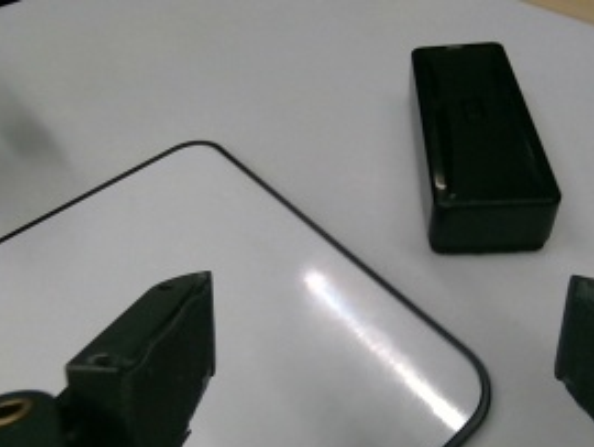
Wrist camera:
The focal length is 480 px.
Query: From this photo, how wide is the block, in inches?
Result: About 1.8 inches.
